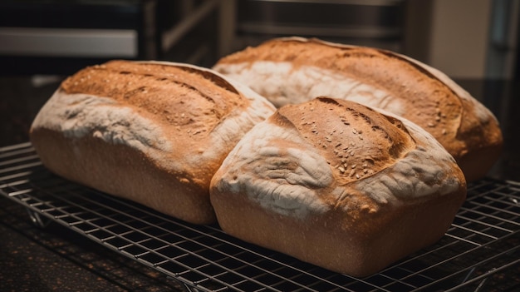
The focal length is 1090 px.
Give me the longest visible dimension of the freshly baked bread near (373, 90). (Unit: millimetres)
250
